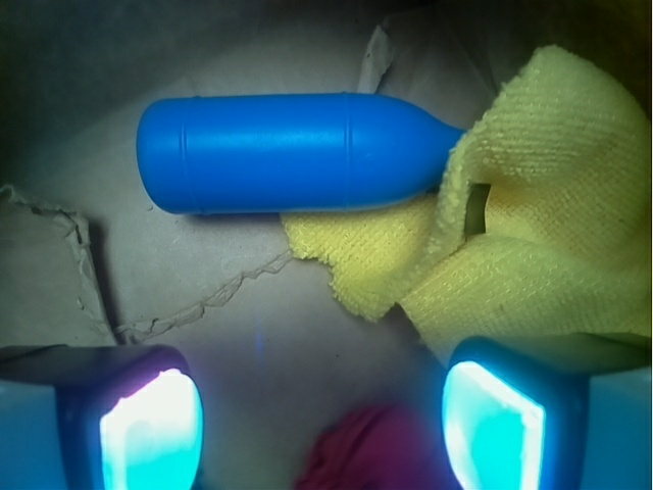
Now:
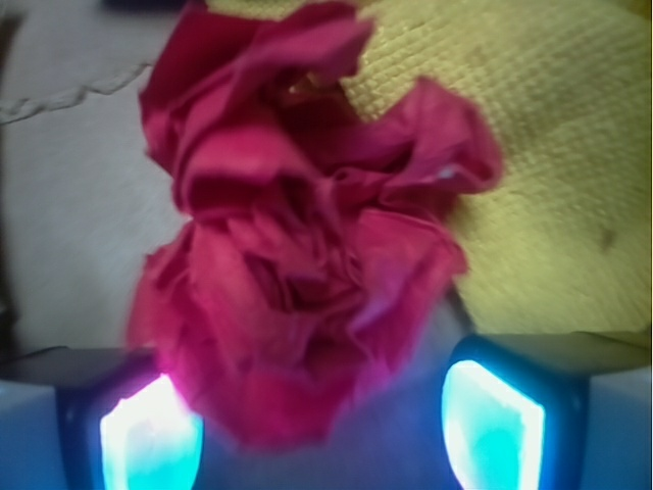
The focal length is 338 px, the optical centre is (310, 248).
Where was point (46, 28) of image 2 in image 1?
[142, 241]
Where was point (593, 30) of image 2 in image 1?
[569, 293]
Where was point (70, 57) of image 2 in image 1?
[178, 272]
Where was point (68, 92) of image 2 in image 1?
[188, 306]
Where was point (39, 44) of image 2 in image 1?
[142, 259]
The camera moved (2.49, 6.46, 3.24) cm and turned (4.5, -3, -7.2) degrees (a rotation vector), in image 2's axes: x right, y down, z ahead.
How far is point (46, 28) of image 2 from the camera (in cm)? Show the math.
Match in image 1: (142, 241)
Lens distortion: too large to triangulate
Estimated depth ≈ 8.8 cm
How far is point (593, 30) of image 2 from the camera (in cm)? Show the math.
Match in image 1: (569, 293)
Lens distortion: too large to triangulate
Estimated depth ≈ 4.9 cm
